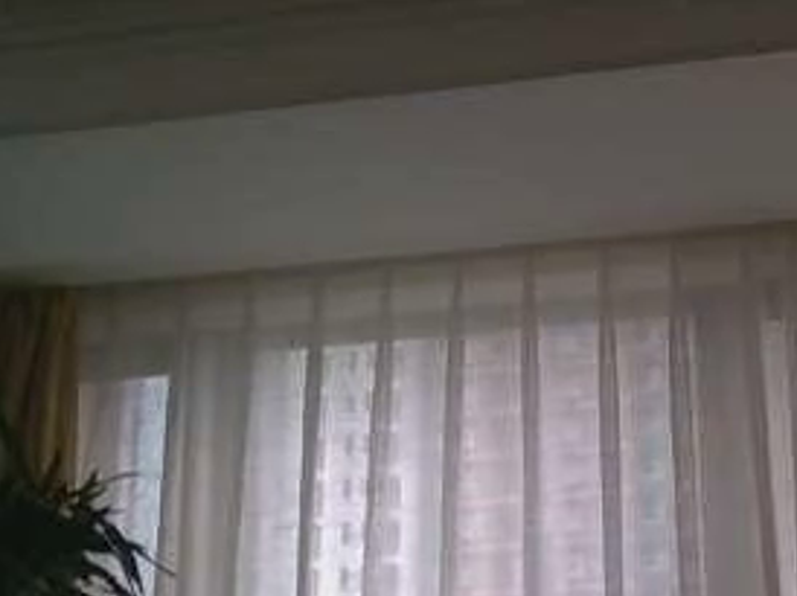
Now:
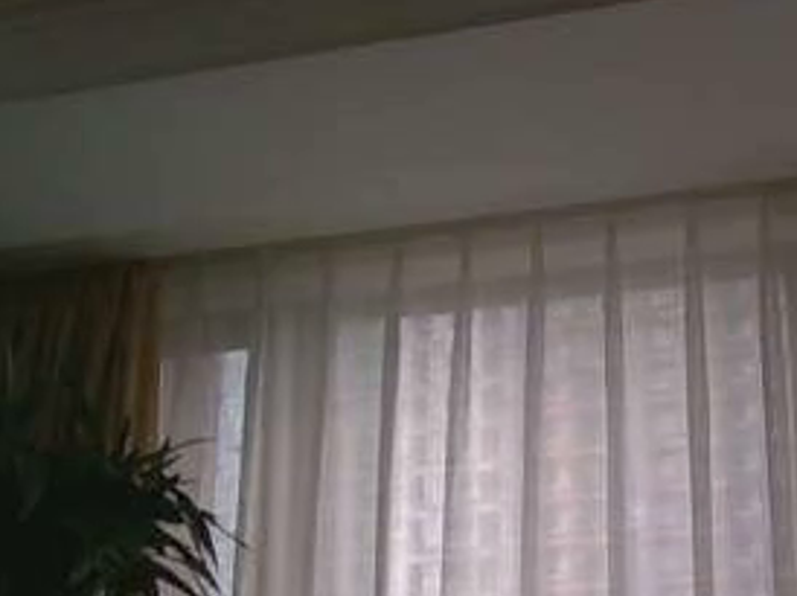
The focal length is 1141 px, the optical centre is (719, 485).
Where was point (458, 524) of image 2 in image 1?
[377, 550]
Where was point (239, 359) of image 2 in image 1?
[159, 384]
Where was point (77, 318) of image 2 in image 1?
out of view
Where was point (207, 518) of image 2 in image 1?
[135, 550]
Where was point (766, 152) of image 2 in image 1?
[677, 205]
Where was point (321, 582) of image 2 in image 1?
out of view
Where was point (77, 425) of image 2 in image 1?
out of view
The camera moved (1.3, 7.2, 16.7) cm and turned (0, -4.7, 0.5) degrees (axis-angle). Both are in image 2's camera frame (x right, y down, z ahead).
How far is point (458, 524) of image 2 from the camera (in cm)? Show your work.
Same point in image 1: (377, 550)
Lens distortion: small
Corrected for the turn = (377, 550) rotated by (0, 4.7, -0.5) degrees = (477, 551)
Disparity in y = 551 - 524 = 27 px
Pixels from centre = 551 - 485 = 66 px
Depth = (focal length * move down - pixels from centre * move ahead) / disparity = (1141 * 7.2 - 66 * 16.7) / 27 = (8215.2 - 1102.2) / 27 = 7113 / 27 = 263.4 cm
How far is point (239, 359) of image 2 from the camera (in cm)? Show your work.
Same point in image 1: (159, 384)
Lens distortion: small
Corrected for the turn = (159, 384) rotated by (0, 4.7, -0.5) degrees = (270, 392)
Disparity in y = 392 - 359 = 33 px
Pixels from centre = 392 - 485 = -93 px
Depth = (focal length * move down - pixels from centre * move ahead) / disparity = (1141 * 7.2 - (-93) * 16.7) / 33 = (8215.2 - (-1553.1)) / 33 = 9768.3 / 33 = 296.0 cm
